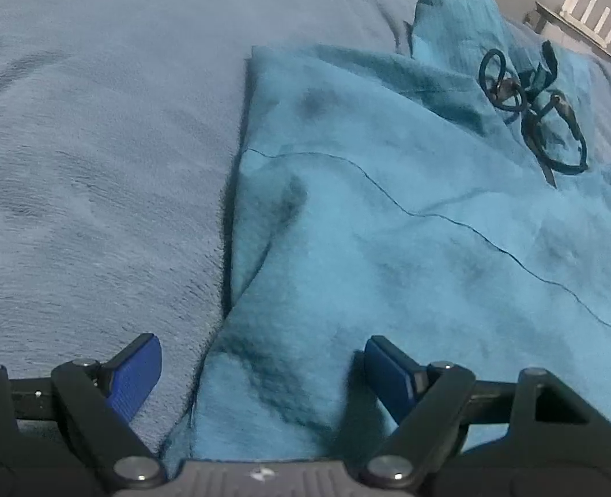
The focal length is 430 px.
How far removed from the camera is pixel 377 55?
355 mm

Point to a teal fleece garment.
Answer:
[396, 247]

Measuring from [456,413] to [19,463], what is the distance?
0.270 ft

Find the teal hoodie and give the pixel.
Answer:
[452, 223]

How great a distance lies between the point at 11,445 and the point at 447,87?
0.387 meters

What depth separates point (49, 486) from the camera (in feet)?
0.157

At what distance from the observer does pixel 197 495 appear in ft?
0.176

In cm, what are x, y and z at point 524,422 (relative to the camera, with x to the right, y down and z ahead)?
(4.5, 3.4, 7.3)

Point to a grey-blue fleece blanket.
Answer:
(20, 155)

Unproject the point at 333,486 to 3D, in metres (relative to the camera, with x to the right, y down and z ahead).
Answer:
(0.005, 0.036, 0.058)

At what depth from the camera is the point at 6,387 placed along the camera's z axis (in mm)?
75

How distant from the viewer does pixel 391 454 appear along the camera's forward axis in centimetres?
6.7

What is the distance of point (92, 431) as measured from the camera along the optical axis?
0.220 feet

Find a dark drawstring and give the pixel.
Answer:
(534, 108)

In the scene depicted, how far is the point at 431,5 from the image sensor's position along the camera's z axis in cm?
46.9

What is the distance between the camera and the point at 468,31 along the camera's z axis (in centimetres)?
45.0

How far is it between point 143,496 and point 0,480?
0.023 meters
